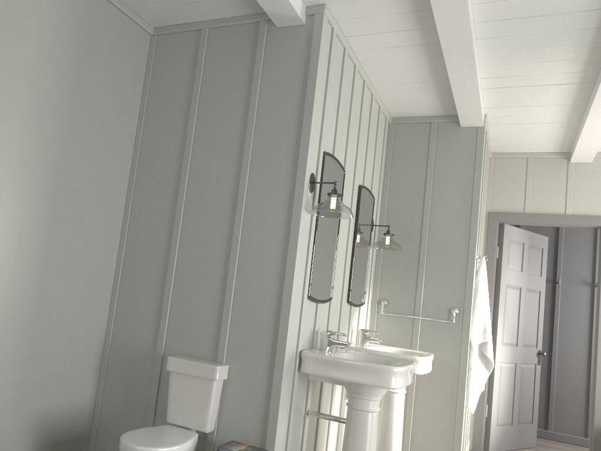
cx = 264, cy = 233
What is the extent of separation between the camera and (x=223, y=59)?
3089mm

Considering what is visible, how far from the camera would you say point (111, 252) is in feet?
10.3

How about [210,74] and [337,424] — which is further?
[337,424]

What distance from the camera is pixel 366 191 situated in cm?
382

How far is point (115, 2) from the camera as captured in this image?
3029 millimetres

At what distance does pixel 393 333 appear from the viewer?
4.15m

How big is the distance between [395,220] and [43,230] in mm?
2740

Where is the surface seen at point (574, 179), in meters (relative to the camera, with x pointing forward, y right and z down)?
(4.68, 2.80, -0.49)

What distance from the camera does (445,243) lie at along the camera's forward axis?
4.09 m

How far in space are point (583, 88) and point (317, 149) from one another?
6.49 ft

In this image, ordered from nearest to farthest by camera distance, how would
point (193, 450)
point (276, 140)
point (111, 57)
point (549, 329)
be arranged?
1. point (193, 450)
2. point (276, 140)
3. point (111, 57)
4. point (549, 329)

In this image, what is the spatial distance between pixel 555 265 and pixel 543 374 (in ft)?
3.99

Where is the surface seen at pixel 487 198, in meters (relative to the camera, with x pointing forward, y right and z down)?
(4.96, 2.13, -0.33)

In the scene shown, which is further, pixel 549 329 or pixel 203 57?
pixel 549 329

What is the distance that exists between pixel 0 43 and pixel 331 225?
197 cm

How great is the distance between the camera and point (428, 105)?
4056 millimetres

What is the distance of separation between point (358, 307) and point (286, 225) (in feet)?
4.64

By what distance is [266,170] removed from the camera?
2.85 m

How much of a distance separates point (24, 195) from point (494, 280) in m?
4.09

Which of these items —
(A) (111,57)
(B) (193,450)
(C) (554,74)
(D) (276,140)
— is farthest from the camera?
(C) (554,74)

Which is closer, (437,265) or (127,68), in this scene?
(127,68)

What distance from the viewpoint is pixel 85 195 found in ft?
9.59

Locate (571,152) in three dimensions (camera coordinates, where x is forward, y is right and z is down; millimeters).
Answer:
(4650, 2755, -723)
